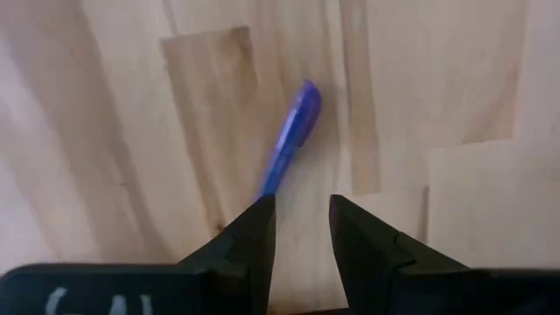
### Between the small purple marker located at (291, 136) and the spot at pixel (361, 289), which is further from where the shot was taken?
The small purple marker located at (291, 136)

### How far is the spot at pixel (175, 125) from where the picture was taken?
15.2 cm

### What is the Euclidean distance between the small purple marker located at (291, 136) and the spot at pixel (175, 125)?
6.3 cm

